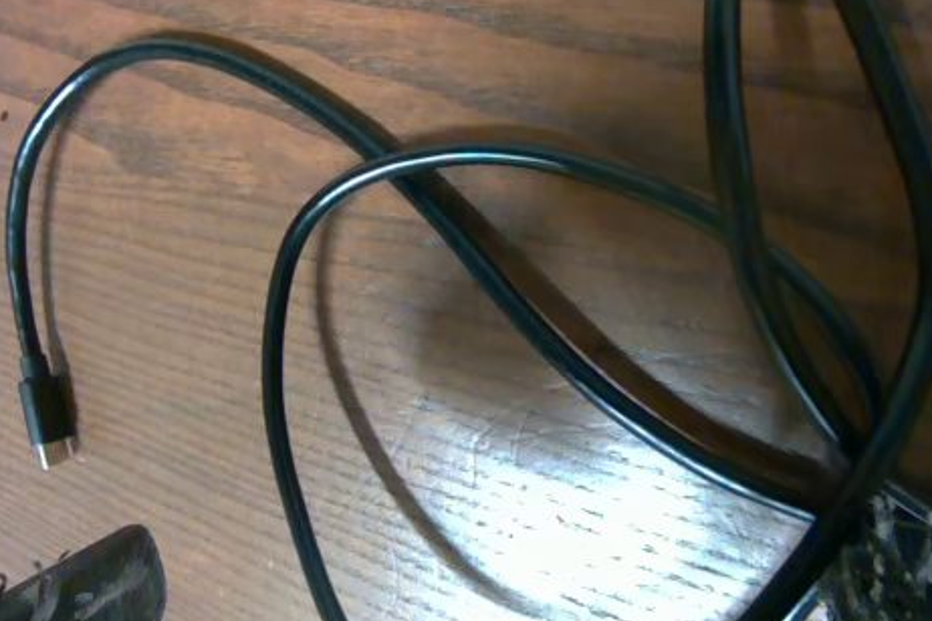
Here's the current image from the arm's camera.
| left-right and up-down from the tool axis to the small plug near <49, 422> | left by 11.7 centimetres, down by 2.2 centimetres |
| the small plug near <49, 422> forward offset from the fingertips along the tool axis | 8.3 centimetres |
